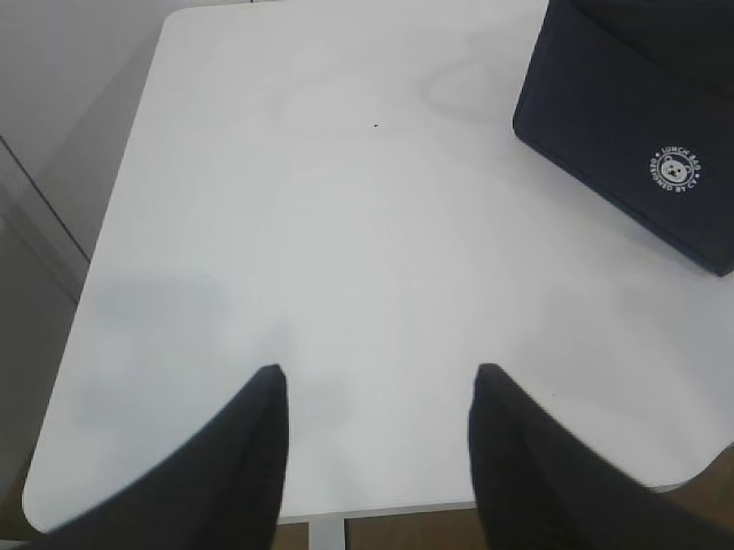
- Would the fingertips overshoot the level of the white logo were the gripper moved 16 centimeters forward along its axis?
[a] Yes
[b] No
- [b]
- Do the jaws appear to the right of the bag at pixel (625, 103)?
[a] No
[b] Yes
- [a]
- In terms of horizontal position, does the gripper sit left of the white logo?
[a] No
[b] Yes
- [b]
